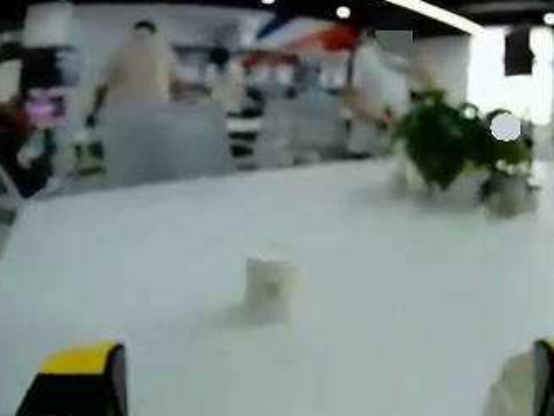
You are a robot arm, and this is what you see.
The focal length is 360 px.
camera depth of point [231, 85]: 432.1 cm
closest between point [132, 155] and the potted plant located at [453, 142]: the potted plant located at [453, 142]
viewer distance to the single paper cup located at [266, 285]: 41.1 cm
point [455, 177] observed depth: 81.7 cm
